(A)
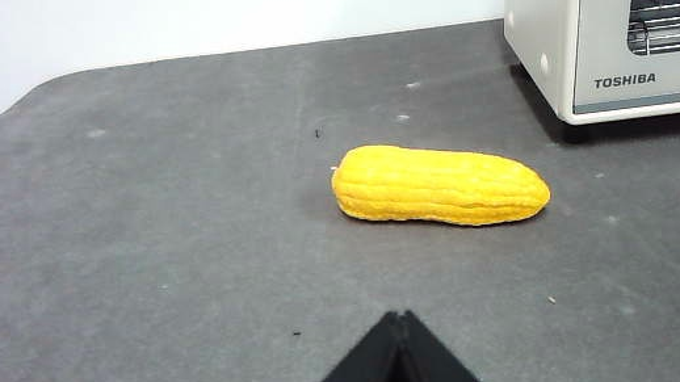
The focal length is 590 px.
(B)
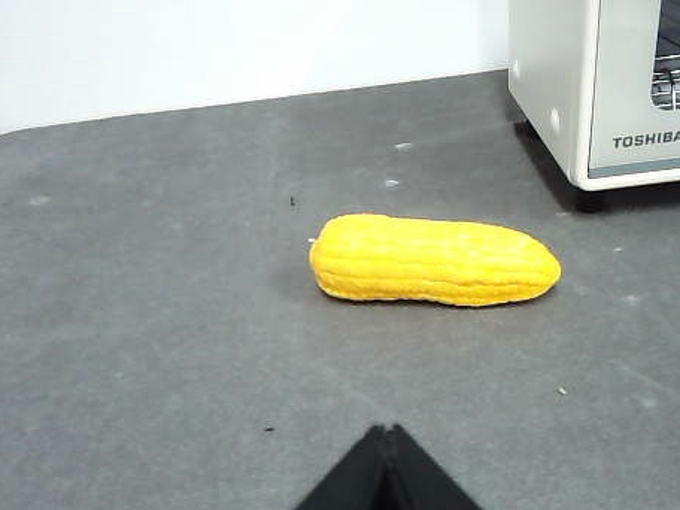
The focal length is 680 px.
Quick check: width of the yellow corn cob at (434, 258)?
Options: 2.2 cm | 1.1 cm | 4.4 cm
4.4 cm

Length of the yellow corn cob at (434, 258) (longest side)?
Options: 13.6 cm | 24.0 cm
13.6 cm

